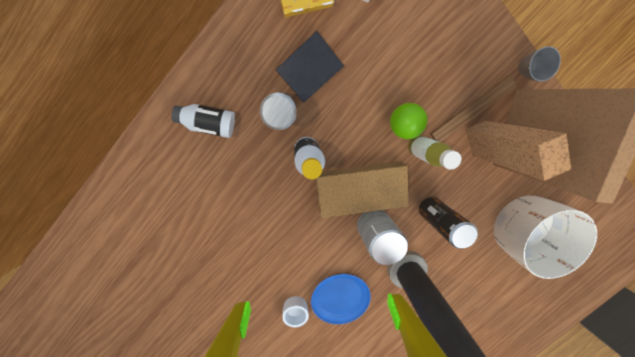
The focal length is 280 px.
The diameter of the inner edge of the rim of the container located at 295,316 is 49mm.
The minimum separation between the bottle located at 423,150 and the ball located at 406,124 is 13mm.
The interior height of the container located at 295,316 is 27mm.
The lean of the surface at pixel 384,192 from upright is 90 degrees.
